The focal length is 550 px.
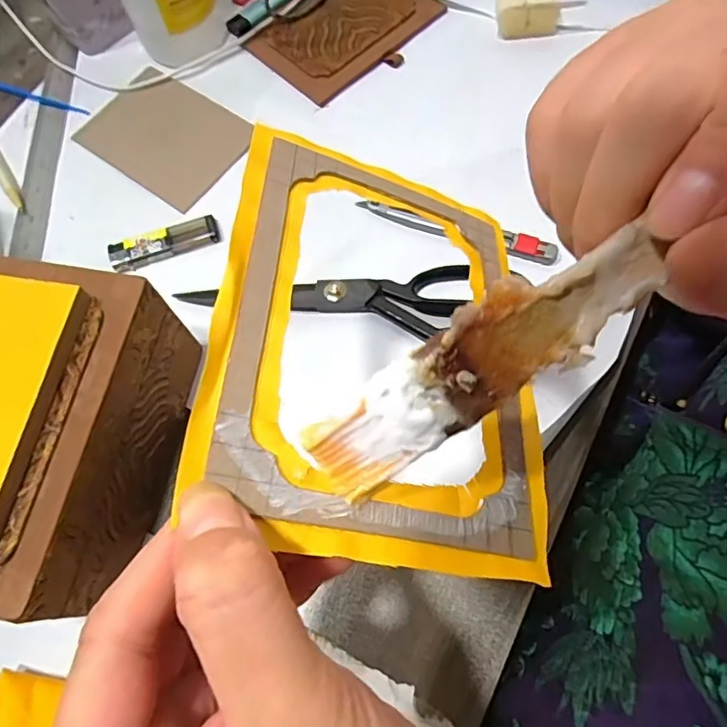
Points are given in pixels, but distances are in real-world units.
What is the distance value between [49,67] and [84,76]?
38 mm

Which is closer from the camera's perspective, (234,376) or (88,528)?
(234,376)

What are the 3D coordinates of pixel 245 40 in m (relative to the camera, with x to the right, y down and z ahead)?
(-0.106, -0.290, 0.496)

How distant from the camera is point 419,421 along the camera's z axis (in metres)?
0.14

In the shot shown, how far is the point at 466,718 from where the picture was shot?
30.8cm

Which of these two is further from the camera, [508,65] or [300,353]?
[508,65]

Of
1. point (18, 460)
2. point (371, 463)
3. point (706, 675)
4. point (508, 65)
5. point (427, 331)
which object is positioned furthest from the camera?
point (508, 65)

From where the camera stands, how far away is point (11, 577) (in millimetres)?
252

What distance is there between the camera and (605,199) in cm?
12.3

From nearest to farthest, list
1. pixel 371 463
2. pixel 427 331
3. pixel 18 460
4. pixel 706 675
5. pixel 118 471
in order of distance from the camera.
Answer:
1. pixel 371 463
2. pixel 706 675
3. pixel 18 460
4. pixel 118 471
5. pixel 427 331

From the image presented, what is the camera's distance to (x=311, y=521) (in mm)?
142

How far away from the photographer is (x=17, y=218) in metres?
0.45

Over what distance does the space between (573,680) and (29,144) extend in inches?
22.22

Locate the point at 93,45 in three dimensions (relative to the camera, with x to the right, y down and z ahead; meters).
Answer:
(-0.245, -0.289, 0.501)

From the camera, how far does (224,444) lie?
0.465 ft

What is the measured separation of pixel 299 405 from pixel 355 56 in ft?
1.00

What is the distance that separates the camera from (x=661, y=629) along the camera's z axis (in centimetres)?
22.2

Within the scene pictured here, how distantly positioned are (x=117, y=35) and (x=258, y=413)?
20.03 inches

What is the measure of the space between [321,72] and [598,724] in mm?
485

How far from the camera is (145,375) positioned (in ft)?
1.04

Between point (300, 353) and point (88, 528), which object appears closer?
point (88, 528)

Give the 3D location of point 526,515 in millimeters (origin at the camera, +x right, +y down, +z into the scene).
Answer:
(49, 46, 167)

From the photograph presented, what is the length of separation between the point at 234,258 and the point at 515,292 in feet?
0.29
